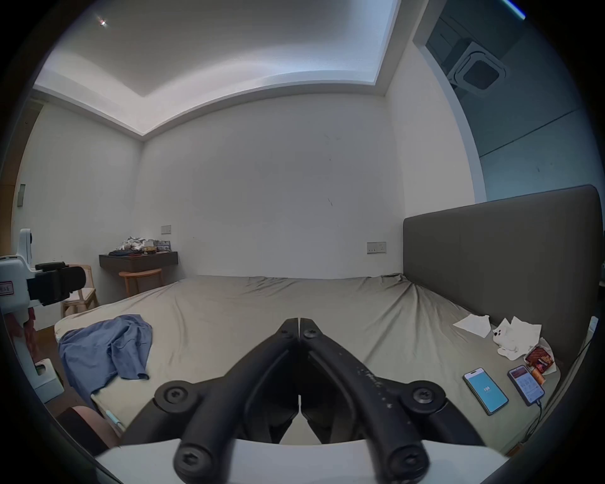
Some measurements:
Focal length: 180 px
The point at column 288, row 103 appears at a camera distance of 59in.
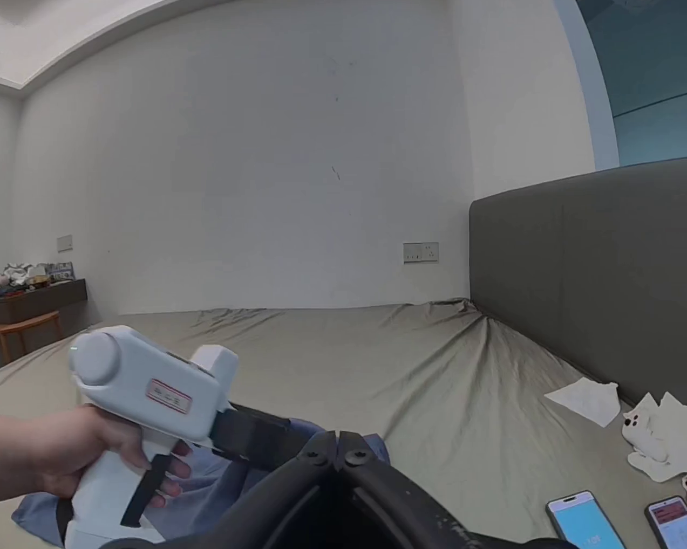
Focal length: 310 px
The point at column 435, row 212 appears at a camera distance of 57in.
